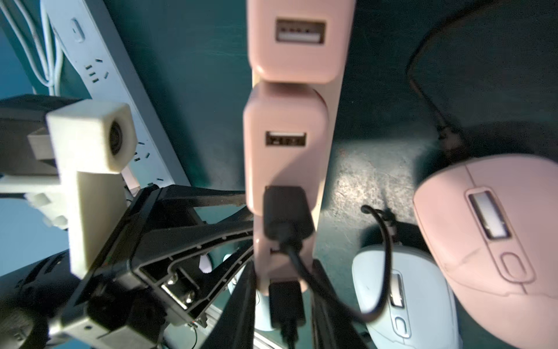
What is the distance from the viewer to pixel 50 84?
33.9 cm

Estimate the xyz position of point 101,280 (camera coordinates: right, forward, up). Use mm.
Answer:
(-95, 105, -58)

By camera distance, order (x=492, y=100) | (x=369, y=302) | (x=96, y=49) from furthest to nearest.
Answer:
(x=96, y=49) → (x=369, y=302) → (x=492, y=100)

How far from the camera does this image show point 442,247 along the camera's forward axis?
10.0 cm

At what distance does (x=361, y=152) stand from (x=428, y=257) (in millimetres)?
69

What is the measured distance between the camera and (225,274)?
13.9 cm

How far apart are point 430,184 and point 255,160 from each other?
94 mm

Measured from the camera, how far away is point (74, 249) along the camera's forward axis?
0.348 ft

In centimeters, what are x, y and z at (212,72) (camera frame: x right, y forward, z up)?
(-5.6, 16.7, 7.4)

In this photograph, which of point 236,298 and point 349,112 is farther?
point 349,112

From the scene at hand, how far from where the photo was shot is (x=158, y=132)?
0.726 ft

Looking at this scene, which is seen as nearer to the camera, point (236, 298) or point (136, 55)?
point (236, 298)

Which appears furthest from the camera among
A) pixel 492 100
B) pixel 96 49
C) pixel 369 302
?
pixel 96 49

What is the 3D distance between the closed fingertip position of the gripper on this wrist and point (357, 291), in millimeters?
76

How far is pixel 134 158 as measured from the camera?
0.727ft

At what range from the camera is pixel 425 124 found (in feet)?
0.353

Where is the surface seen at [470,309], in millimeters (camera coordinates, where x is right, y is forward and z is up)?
(102, 103, -71)

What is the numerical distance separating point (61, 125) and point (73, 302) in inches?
3.12

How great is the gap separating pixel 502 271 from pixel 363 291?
0.074 meters

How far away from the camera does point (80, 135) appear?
89 millimetres

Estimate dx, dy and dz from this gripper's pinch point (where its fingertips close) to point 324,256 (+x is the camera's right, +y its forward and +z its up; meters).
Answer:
(0.037, 0.085, -0.027)

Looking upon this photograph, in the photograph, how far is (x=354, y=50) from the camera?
11.1 centimetres

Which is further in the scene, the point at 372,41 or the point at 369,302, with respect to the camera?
the point at 369,302

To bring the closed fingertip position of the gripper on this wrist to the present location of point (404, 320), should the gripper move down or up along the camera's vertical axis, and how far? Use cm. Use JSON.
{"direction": "down", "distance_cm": 3.8}

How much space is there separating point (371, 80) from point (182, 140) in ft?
0.648

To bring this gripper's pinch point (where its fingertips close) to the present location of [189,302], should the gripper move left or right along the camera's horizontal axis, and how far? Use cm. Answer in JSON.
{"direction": "left", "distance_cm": 6.3}

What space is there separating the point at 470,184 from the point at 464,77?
0.157 ft
